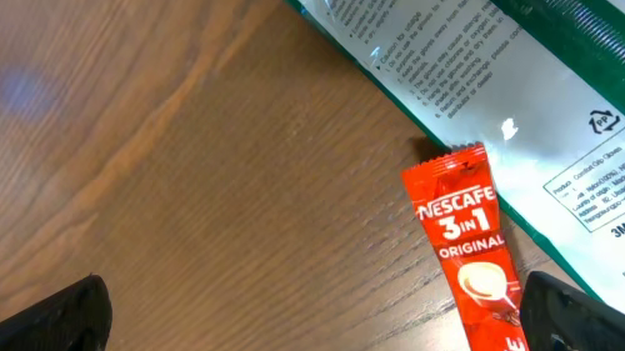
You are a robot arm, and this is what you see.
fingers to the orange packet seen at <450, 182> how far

around 9 cm

